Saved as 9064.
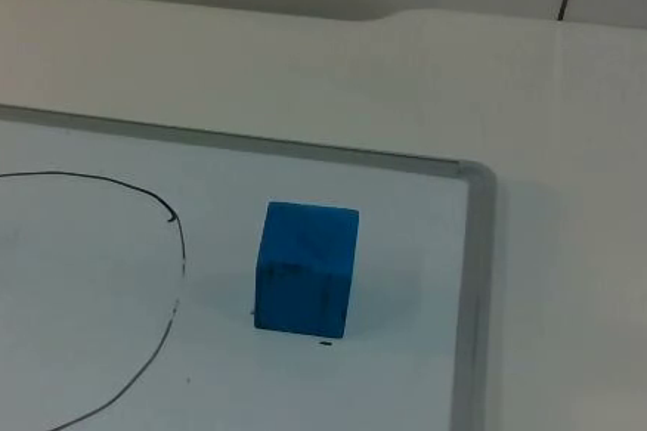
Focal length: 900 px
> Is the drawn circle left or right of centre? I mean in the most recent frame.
left
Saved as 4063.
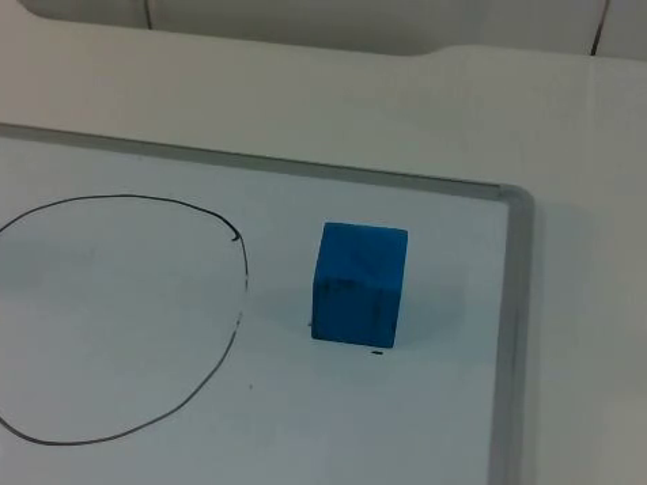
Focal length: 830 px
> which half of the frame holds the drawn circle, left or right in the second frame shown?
left
